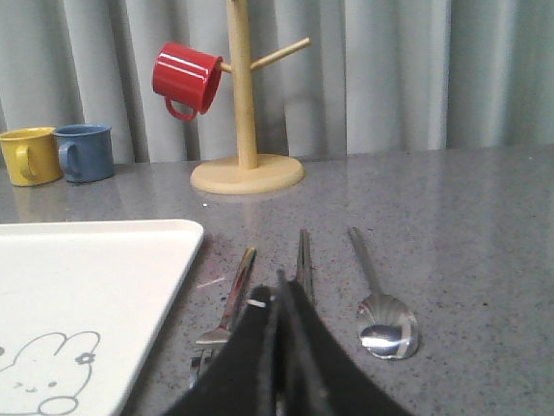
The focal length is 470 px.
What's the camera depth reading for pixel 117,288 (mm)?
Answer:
About 362 mm.
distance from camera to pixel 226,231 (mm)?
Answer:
About 461 mm.
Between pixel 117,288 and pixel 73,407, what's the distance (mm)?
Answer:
About 121 mm.
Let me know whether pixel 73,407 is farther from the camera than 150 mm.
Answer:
Yes.
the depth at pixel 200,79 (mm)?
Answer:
About 551 mm.
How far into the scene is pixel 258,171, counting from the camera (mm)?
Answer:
About 607 mm.
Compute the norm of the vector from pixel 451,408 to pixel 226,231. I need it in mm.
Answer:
About 270 mm.
